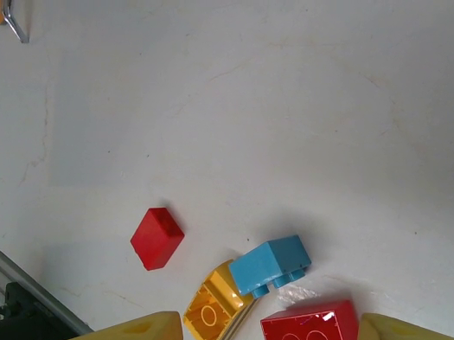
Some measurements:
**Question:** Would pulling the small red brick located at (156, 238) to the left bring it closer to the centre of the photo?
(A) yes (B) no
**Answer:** (B)

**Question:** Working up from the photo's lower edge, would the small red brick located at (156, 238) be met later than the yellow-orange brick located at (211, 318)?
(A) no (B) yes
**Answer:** (B)

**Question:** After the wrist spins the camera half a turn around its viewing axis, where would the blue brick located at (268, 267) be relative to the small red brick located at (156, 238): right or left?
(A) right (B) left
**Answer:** (B)

